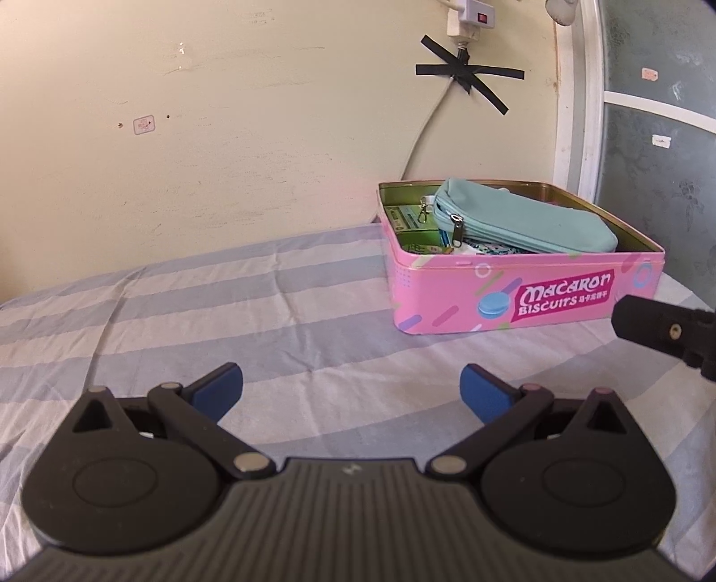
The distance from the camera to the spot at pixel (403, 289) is 10.0 in.
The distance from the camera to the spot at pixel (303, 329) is 11.3 in.
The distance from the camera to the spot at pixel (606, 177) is 18.3 in.
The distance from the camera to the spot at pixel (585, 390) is 7.5 in.
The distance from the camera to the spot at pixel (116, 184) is 15.2 in.
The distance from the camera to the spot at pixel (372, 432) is 7.5 in.
